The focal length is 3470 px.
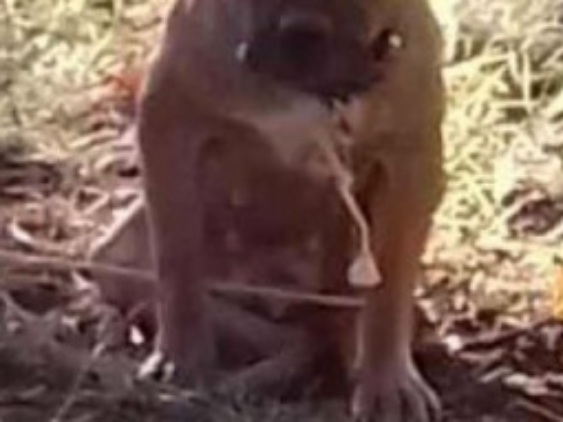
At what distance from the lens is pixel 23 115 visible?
221 inches

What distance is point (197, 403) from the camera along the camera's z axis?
14.6 ft

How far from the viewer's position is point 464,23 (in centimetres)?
608

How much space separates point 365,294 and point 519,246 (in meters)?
0.74

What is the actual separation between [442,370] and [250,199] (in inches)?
14.5

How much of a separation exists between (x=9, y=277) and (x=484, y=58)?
1.30 metres

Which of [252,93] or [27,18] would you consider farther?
[27,18]

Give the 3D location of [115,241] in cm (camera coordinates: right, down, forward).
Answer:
(-23, 4, 473)

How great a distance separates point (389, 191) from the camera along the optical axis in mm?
4422

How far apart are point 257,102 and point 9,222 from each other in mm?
895

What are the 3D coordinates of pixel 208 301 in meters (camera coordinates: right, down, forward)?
(-0.10, 0.12, 4.56)

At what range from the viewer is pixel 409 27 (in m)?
4.36

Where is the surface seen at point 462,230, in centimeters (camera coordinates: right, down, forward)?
(27, 3, 518)

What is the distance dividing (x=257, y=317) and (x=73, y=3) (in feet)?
5.34

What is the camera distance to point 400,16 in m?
4.33

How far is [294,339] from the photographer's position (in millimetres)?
4617

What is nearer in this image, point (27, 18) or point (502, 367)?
point (502, 367)

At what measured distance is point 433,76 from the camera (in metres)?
4.41

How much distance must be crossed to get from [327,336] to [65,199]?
0.77m

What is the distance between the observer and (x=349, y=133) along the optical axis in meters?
4.37

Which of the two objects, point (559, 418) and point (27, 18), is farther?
point (27, 18)
